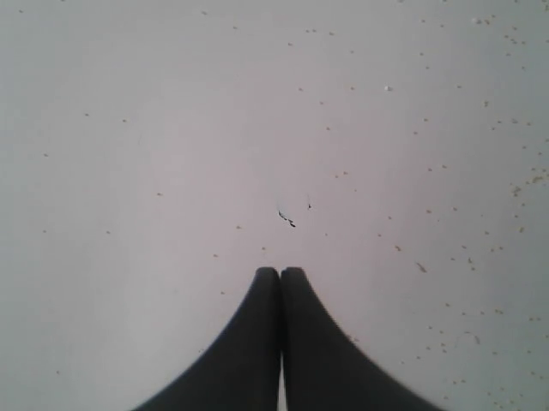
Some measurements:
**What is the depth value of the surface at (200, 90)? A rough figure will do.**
Estimated at 28 cm.

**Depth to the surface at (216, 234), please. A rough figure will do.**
Looks like 27 cm.

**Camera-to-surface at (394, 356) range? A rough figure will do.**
Maybe 27 cm.

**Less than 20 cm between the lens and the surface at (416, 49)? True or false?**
false

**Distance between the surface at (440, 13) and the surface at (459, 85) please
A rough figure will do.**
It's about 5 cm.

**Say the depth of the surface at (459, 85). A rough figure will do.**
Maybe 27 cm.

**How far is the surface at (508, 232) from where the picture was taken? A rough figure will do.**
About 26 cm from the camera.

